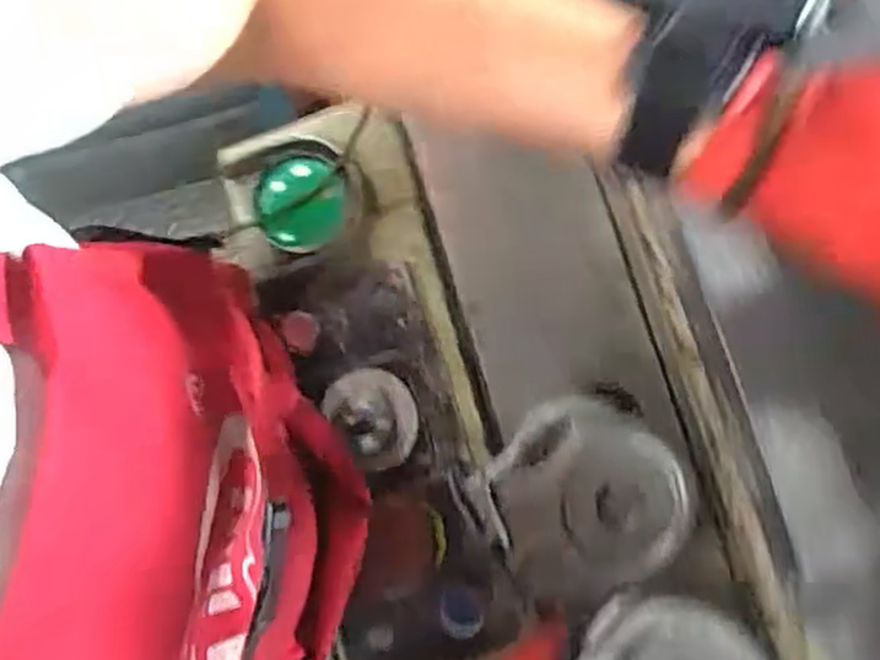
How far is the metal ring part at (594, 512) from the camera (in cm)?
53.2
